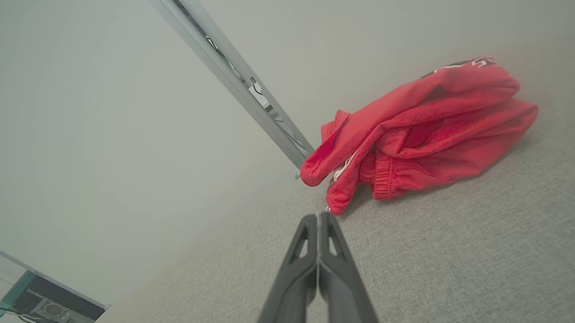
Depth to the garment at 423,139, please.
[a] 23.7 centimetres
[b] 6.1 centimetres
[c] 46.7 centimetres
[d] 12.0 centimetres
[a] 23.7 centimetres
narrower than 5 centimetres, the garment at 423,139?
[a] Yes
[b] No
[b] No
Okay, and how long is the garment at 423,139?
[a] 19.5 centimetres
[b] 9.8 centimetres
[a] 19.5 centimetres
